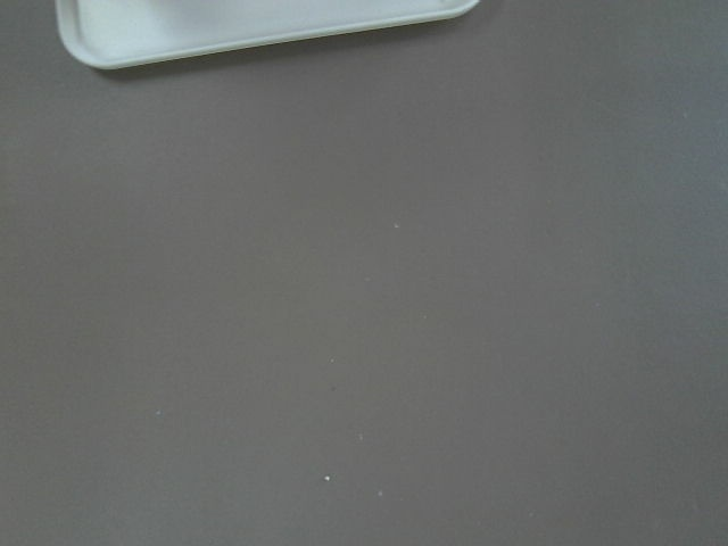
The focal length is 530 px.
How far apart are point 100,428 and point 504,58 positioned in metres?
0.382

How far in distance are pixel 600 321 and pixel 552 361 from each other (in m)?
0.041

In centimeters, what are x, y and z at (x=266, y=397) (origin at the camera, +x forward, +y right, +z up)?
(36.5, -6.7, -8.4)

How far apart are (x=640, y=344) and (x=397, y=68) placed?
249 mm

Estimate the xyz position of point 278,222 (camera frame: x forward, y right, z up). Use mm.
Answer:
(370, -60, 38)

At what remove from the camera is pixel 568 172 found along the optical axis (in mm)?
359

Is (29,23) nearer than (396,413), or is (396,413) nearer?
(396,413)

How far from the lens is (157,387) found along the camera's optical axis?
37.0cm

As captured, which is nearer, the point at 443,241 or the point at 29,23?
the point at 443,241

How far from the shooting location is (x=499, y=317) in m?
0.357

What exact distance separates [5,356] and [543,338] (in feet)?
1.242

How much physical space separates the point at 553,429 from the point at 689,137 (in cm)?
21.7

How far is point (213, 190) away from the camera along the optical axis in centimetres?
37.4

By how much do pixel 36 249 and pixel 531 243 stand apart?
35.0 cm

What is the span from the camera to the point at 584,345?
0.353 m

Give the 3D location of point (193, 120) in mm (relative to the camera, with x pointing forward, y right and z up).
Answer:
(378, -122, 111)

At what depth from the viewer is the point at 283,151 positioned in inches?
14.66

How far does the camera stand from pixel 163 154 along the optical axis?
37.8cm

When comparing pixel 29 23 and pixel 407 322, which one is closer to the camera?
pixel 407 322

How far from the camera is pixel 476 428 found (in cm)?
35.5

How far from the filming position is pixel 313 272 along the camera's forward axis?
14.45 inches
